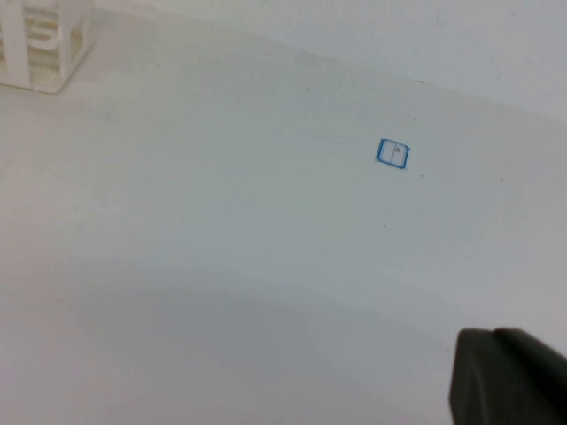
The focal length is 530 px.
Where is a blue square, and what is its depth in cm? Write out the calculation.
Position in the image: (392, 152)
Opposite edges: (378, 149), (407, 157)
Size in pixels = sqrt((407 - 378)^2 + (157 - 149)^2) = 30 px
True size ≈ 2.2 cm
Distance = focal length * true size / size in pixels = 530 * 2.2 / 30 = 38.9 cm
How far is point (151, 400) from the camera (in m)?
0.221
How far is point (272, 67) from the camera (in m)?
0.437
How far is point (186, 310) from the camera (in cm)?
25.5
